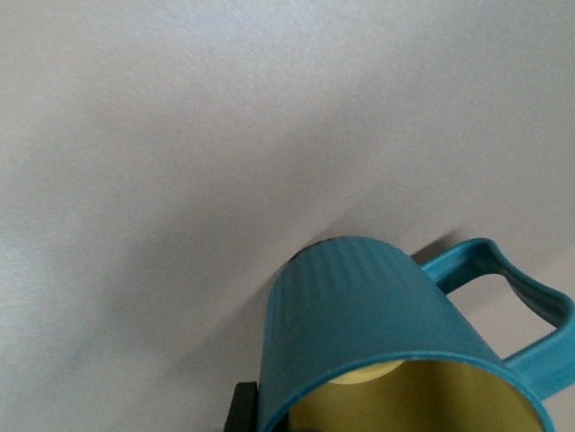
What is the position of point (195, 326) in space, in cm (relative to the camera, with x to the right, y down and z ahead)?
(-4.3, 5.1, 21.4)

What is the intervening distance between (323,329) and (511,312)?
135 millimetres

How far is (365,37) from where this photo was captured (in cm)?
18.3

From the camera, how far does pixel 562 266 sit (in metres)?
0.22

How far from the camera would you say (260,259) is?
0.678 ft

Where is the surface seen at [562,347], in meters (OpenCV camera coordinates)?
(0.082, 0.039, 0.134)

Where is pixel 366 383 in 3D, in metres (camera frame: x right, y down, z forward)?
(0.039, 0.083, 0.225)

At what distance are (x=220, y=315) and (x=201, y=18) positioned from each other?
125mm

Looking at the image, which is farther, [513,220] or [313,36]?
[513,220]

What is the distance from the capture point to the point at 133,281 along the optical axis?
0.673 ft

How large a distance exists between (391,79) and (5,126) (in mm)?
153

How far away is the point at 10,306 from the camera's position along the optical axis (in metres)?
0.20

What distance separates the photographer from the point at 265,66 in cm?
18.3

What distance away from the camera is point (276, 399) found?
0.408 ft

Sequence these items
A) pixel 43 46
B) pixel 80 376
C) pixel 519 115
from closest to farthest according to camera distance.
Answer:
pixel 43 46, pixel 519 115, pixel 80 376

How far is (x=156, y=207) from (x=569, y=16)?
0.608 feet

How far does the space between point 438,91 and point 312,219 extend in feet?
0.24

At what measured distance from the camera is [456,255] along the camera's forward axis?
20.1 centimetres

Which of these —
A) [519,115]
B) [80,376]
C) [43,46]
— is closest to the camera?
[43,46]

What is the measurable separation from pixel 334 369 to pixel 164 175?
11.1 centimetres

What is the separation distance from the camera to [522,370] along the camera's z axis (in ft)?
0.44

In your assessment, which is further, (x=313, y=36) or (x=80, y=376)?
(x=80, y=376)

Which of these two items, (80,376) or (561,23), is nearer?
(561,23)
